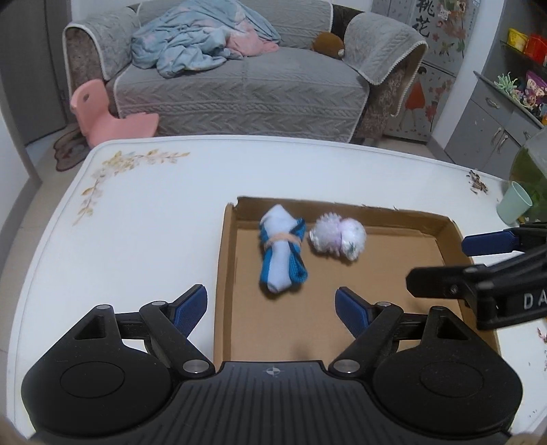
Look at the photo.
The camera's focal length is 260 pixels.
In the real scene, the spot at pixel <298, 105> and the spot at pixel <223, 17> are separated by 64.1 centimeters, point to point.
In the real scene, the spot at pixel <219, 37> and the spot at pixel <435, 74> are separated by 119.0 centimeters, point to point.
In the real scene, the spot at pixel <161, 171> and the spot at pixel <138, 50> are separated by 99.4 centimeters, point to point.
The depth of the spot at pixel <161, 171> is 36.1 centimeters.
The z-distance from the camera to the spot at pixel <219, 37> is 84.1 centimeters.
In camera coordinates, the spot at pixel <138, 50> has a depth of 83.4 centimeters.
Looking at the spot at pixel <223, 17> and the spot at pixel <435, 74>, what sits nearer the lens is the spot at pixel <223, 17>.
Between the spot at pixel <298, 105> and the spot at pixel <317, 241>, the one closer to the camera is the spot at pixel <317, 241>.
